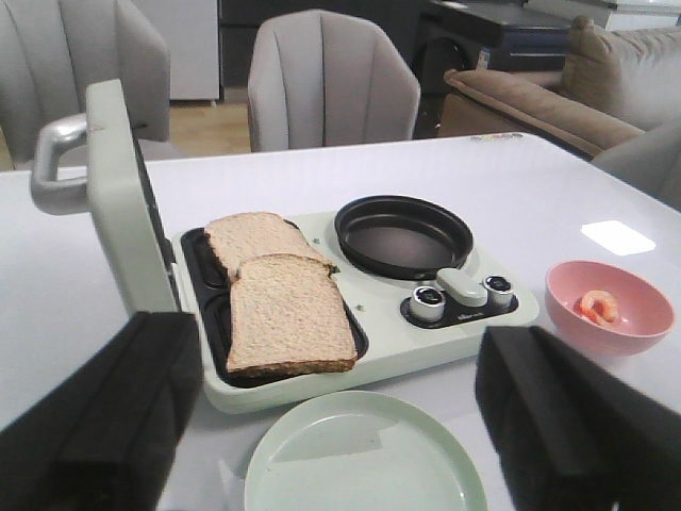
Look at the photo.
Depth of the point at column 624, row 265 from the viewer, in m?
0.747 m.

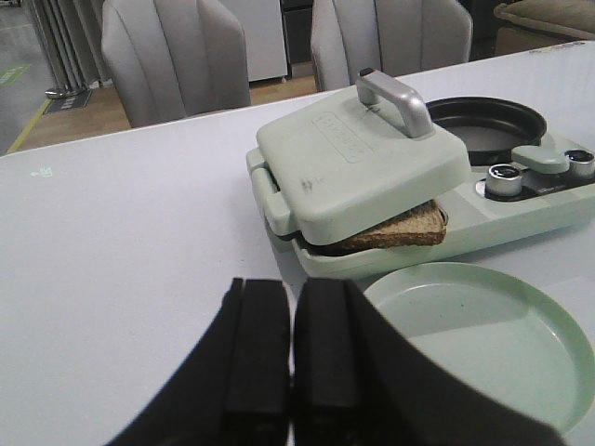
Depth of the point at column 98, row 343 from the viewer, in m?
0.425 m.

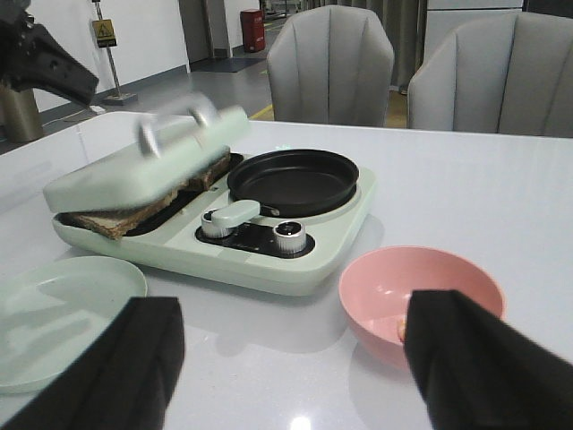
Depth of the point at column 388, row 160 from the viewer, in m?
0.757 m.

